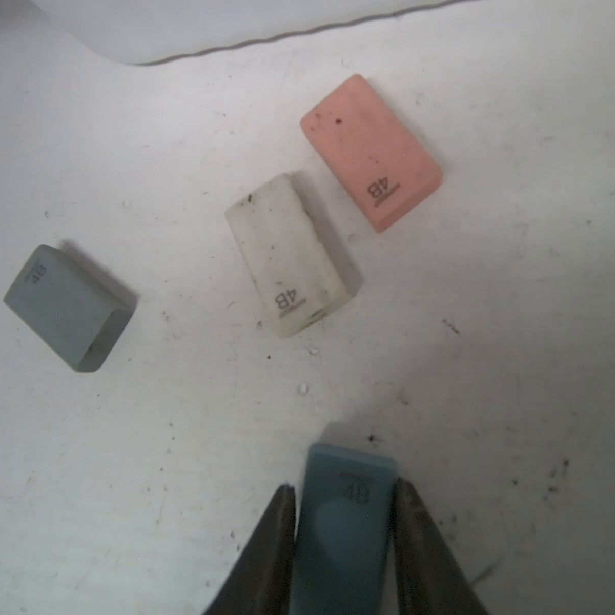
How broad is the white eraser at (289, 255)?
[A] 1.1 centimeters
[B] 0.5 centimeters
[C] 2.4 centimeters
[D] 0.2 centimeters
C
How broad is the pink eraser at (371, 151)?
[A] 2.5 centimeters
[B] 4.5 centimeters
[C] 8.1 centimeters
A
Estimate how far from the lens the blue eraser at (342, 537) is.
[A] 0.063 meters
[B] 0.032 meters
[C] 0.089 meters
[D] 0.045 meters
C
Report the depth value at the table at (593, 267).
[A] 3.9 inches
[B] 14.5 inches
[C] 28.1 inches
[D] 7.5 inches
A
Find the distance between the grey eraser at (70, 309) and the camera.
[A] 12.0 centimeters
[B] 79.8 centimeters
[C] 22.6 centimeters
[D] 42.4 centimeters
A
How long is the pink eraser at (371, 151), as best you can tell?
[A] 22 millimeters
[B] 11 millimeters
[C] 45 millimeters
C
